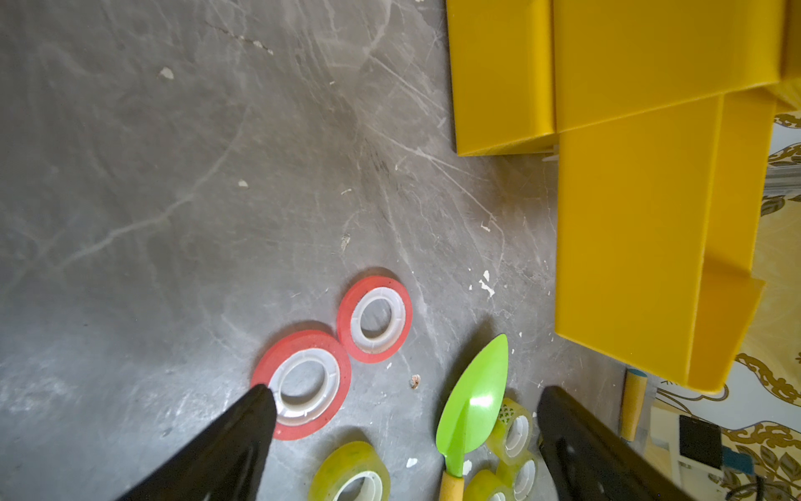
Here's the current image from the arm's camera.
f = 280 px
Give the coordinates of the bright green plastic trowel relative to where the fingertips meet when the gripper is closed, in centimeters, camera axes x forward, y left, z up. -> (14.7, -5.8, -9.2)
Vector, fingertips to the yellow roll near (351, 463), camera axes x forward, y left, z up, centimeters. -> (7.5, 3.1, -7.5)
